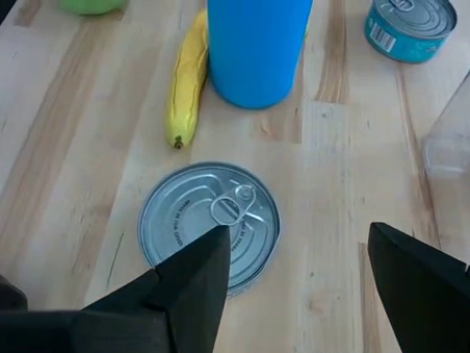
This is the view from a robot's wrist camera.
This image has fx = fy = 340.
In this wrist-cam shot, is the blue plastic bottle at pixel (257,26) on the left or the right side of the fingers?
The blue plastic bottle at pixel (257,26)? left.
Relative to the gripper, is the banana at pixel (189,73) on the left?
yes
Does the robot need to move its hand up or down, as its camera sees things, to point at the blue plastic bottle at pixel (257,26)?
Up, toward the blue plastic bottle at pixel (257,26).
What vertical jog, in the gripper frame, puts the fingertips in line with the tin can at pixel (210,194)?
The gripper should go 26 mm down.
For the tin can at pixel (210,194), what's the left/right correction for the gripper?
52 mm to the left, approximately.
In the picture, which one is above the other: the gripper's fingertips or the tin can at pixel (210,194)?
In the picture, the tin can at pixel (210,194) is above the gripper's fingertips.
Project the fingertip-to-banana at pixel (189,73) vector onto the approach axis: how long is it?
About 177 mm.
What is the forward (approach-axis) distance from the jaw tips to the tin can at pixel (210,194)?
It's 106 mm.
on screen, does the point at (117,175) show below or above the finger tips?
In the camera image, the point at (117,175) is above the finger tips.
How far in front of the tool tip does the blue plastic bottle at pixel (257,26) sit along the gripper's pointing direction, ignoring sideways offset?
About 142 mm, forward only.
